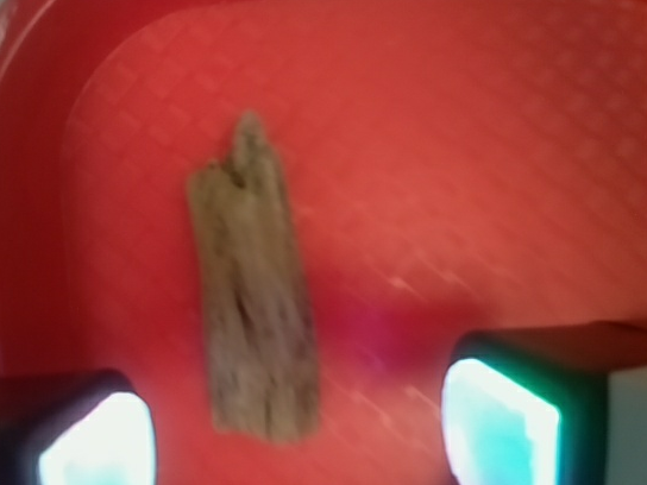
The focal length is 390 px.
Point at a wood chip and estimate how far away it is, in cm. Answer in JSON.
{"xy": [253, 284], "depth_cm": 6.7}
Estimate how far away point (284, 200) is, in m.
0.072
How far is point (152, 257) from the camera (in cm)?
8.3
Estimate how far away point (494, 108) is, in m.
0.087
